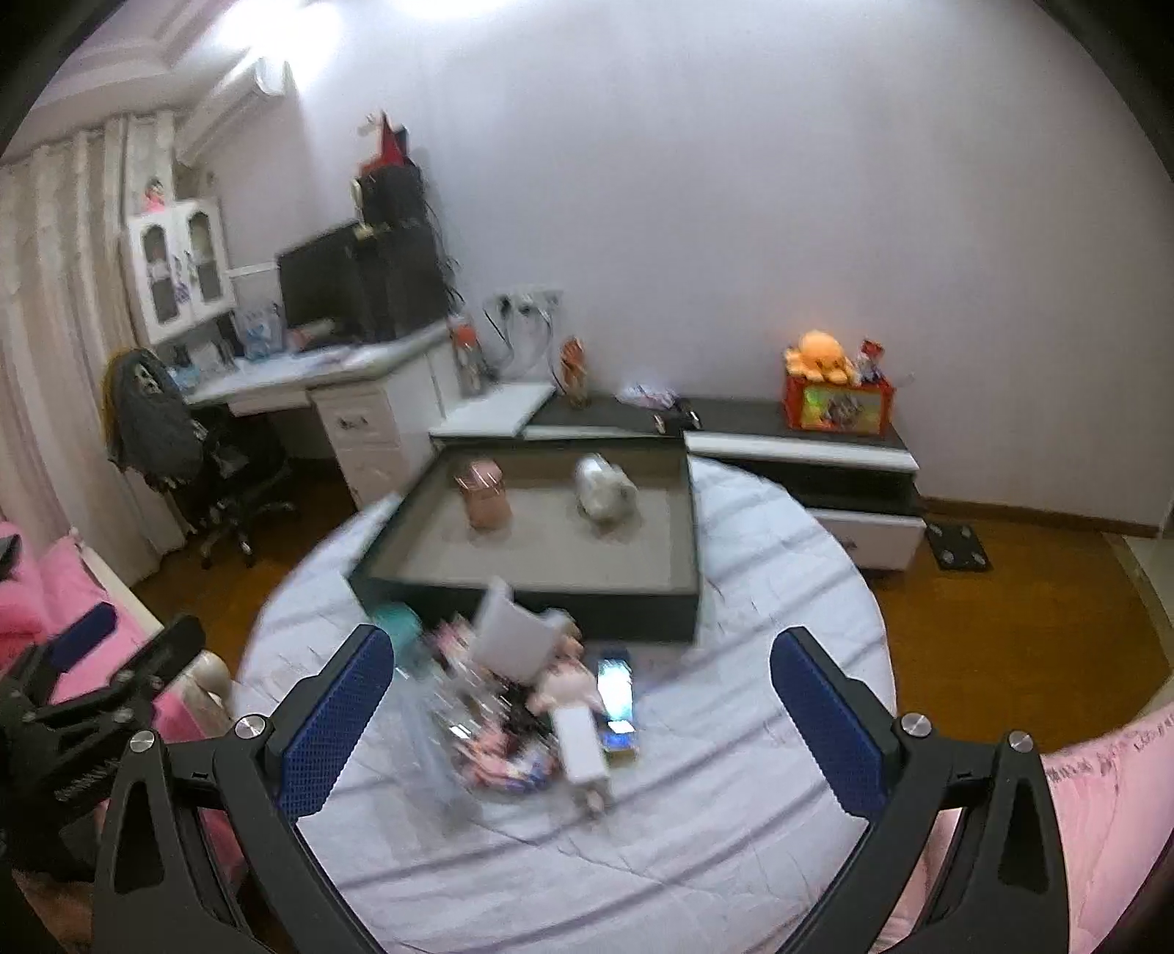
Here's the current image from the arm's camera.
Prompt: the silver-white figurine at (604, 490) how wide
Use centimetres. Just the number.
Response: 5.2

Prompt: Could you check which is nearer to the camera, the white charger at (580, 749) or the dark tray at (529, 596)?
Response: white charger

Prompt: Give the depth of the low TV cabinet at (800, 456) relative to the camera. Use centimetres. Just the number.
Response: 109.2

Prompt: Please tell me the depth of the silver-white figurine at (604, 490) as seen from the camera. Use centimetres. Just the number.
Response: 42.2

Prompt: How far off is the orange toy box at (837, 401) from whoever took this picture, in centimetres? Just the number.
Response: 112.4

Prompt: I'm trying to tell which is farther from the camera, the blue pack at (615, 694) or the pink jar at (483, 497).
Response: pink jar

